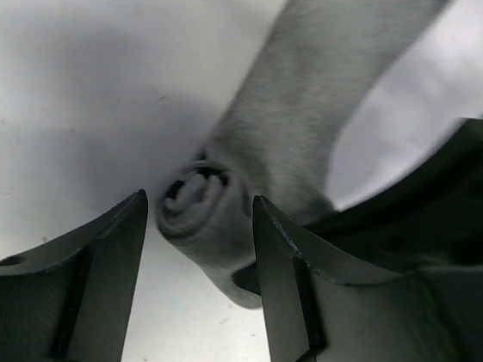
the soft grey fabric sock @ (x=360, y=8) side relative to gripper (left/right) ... right
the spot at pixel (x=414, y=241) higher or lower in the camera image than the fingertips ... lower
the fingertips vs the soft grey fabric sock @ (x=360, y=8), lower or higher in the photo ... lower
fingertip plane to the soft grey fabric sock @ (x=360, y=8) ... 7.7 cm
